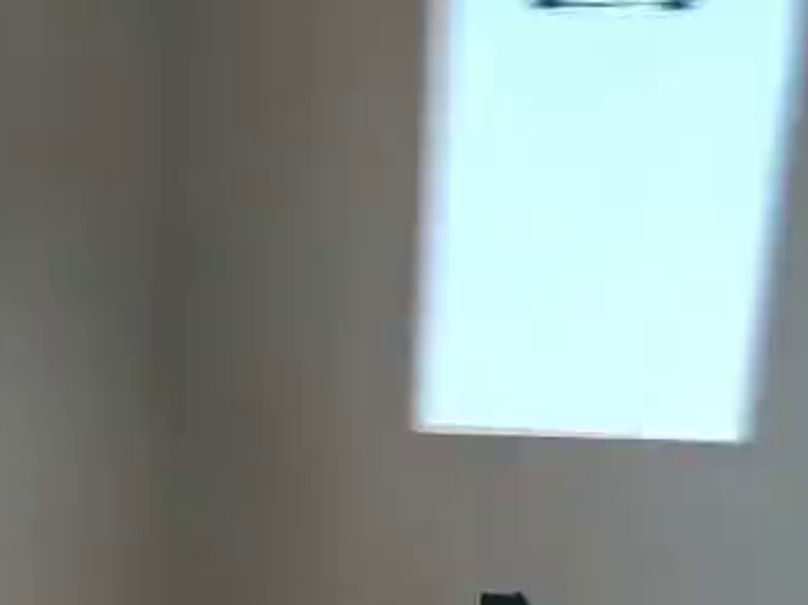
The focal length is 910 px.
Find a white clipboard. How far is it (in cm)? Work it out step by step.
Position in the image: (613, 106)
Edges: (423, 192), (780, 204)
Size in the image = √((780 - 423)² + (204 - 192)²) = 357 px
Physical size ≈ 22.5 cm
Distance from the camera = focal length × physical size / size in the image = 910 × 22.5 / 357 = 57.4 cm
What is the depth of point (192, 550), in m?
0.644
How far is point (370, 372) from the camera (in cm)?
61.1
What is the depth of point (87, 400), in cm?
63.0
